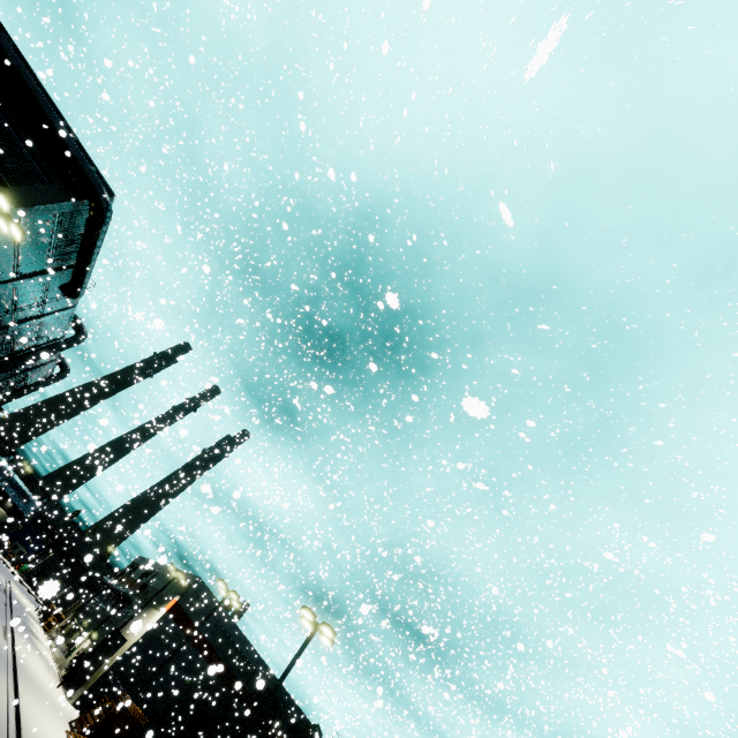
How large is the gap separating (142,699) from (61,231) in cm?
3566

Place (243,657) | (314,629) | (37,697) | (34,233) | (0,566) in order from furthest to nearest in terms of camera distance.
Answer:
1. (0,566)
2. (243,657)
3. (37,697)
4. (34,233)
5. (314,629)

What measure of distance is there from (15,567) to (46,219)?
8004cm

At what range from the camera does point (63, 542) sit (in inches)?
2923

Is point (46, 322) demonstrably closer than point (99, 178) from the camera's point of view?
No

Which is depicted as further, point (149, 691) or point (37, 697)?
point (149, 691)

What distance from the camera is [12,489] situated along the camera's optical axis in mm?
73938

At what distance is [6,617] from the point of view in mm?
31594

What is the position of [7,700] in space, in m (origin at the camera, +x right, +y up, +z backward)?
(-17.50, -16.05, -17.86)

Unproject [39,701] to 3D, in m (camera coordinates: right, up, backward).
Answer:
(-18.65, -18.85, -20.91)

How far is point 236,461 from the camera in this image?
950 centimetres

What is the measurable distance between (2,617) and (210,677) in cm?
1776

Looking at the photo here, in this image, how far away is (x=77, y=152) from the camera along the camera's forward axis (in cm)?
1827

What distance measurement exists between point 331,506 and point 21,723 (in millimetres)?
18965

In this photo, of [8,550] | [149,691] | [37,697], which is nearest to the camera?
[37,697]

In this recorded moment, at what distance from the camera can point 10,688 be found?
1920cm

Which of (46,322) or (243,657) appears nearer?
(46,322)

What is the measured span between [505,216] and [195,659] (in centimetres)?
4408

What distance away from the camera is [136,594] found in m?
39.4

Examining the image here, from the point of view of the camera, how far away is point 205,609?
34.5 m

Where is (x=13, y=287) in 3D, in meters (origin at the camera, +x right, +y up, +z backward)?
(-22.17, 5.07, -23.00)

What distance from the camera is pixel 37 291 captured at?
2577 centimetres

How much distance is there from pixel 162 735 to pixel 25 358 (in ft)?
110
